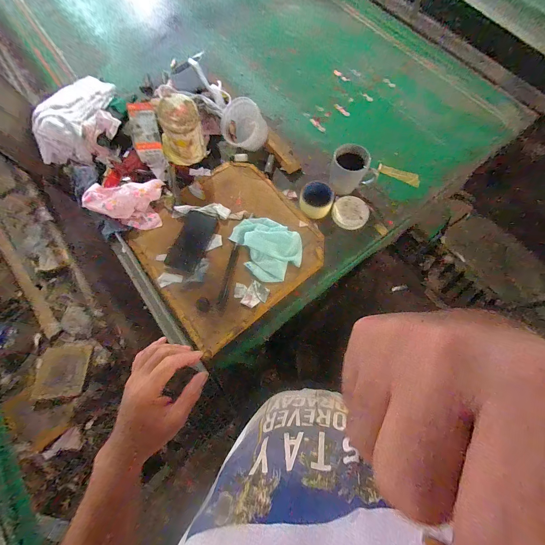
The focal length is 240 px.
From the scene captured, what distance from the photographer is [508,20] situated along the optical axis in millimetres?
1039

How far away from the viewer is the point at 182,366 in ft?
1.067

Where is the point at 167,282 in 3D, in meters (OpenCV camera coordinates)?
(-0.253, 0.025, 0.570)

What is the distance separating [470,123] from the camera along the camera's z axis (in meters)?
0.798

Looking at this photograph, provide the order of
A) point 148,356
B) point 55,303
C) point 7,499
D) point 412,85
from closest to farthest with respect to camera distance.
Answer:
point 148,356 < point 7,499 < point 412,85 < point 55,303

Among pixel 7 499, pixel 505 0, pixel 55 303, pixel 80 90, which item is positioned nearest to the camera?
pixel 7 499

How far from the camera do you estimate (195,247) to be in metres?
0.589

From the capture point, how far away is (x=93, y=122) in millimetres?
664

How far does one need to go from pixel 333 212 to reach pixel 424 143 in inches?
16.96

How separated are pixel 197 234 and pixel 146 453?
0.443m

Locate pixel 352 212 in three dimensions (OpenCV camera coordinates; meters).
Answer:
(0.209, -0.157, 0.619)

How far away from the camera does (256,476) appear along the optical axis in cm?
28.6

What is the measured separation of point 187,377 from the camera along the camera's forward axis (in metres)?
0.331

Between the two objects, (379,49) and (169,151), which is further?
(379,49)

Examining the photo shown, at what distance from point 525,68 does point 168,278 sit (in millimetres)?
1420

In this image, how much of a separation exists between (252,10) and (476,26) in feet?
2.830

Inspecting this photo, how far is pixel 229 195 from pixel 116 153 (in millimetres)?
378

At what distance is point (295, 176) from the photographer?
67.8 cm

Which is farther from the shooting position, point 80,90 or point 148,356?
point 80,90

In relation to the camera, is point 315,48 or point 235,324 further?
point 315,48

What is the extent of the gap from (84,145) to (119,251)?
0.346 m

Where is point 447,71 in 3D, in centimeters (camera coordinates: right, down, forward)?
(62.9, -72.3, 84.8)

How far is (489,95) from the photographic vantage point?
2.723 feet
